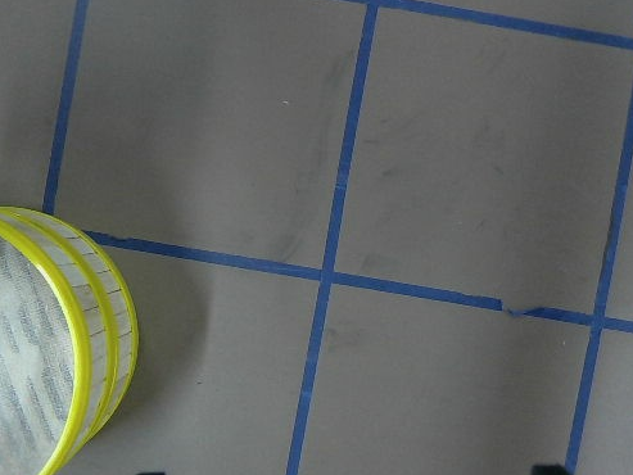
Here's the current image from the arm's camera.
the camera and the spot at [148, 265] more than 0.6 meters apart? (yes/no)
No.
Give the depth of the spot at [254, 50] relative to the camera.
Approx. 0.506 meters.
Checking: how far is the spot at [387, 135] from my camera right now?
Approx. 0.509 meters.
